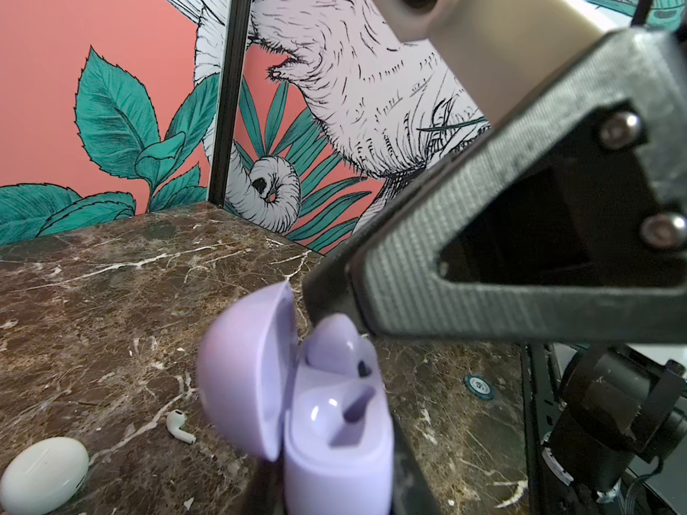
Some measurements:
The real-world width of the lid at pixel (x=251, y=340) is close to 19 mm.
The 3D distance between the lid at pixel (x=251, y=340) and the lilac charging case at pixel (x=300, y=399) comes to 15 mm.
